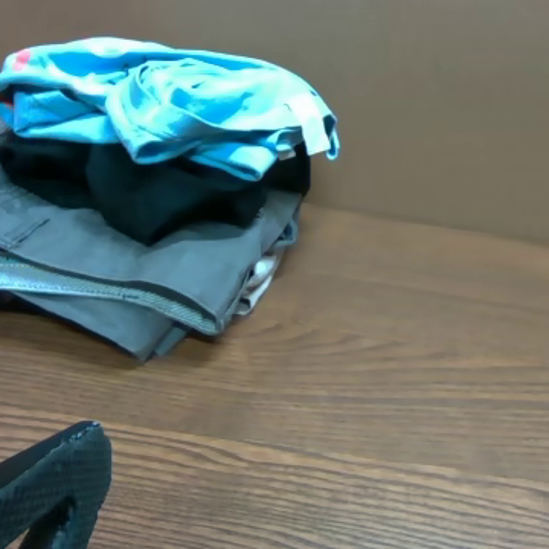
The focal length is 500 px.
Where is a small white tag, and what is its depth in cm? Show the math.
Position in the image: (302, 105)
Endpoints: (298, 96), (321, 151)
Span in pixels = sqrt((321 - 298)**2 + (151 - 96)**2) = 60 px
True span ~ 4.5 cm
Distance from the camera = focal length * true span / span in pixels = 500 * 4.5 / 60 = 37.5 cm
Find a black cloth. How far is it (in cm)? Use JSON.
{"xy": [150, 197], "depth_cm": 32.6}
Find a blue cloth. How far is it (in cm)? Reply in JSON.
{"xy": [217, 107], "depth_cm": 34.0}
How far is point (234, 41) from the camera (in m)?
0.528
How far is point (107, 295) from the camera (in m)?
0.308
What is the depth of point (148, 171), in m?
0.331
